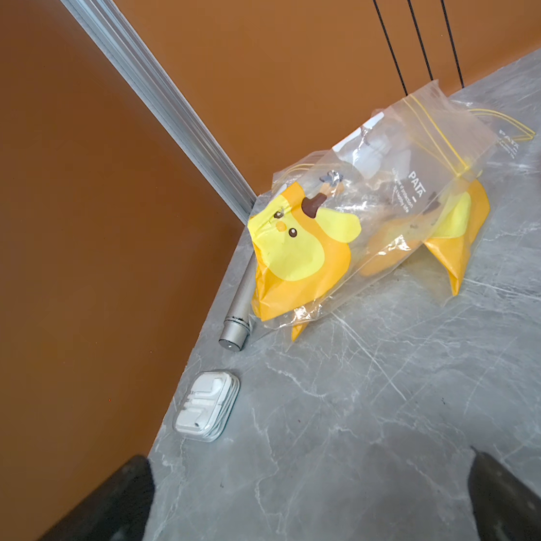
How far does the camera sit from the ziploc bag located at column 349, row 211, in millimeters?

Somewhere near 272 mm.

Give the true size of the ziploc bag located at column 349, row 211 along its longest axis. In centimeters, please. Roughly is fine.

Roughly 18 cm at its longest.

